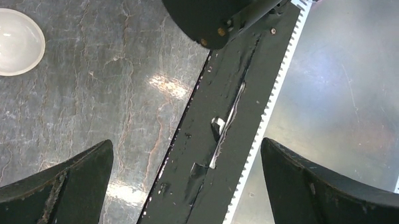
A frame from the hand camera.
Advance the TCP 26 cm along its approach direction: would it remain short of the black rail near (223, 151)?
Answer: no
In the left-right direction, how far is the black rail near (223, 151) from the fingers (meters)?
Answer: right: 0.049
